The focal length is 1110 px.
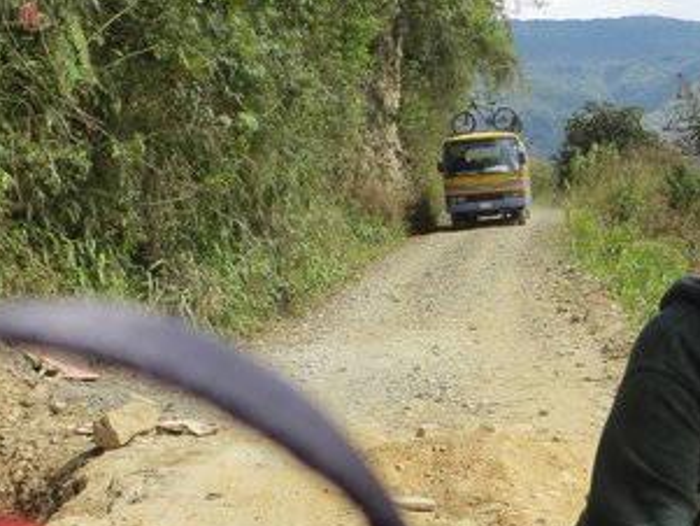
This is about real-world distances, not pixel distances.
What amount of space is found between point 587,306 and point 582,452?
5.82 m

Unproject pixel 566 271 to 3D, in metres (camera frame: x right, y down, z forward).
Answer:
(3.15, 0.12, 15.87)

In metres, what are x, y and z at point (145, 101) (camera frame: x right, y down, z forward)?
(-1.64, -1.31, 9.18)

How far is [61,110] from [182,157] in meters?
2.07

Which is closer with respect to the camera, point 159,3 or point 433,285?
point 159,3

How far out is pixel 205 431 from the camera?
6435mm

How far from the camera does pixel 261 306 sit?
1116cm

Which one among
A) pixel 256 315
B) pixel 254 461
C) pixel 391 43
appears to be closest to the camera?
pixel 254 461

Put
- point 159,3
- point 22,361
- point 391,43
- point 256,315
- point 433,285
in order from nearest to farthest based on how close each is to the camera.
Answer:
1. point 22,361
2. point 159,3
3. point 256,315
4. point 433,285
5. point 391,43

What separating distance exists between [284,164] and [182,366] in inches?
457

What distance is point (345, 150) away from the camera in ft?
55.9

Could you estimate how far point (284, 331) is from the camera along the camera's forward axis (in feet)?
36.2

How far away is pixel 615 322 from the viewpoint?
11.4m

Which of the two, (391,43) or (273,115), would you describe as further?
(391,43)

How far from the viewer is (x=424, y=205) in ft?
81.7

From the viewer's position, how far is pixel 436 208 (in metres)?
25.7

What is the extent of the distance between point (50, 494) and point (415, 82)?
65.3ft

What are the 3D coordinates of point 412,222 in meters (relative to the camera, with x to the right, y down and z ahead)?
(1.39, -0.88, 23.99)

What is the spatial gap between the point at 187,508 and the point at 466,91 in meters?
21.8

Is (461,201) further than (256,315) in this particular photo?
Yes

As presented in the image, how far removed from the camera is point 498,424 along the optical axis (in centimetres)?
745

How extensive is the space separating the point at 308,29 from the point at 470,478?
784cm

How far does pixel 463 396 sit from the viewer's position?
328 inches
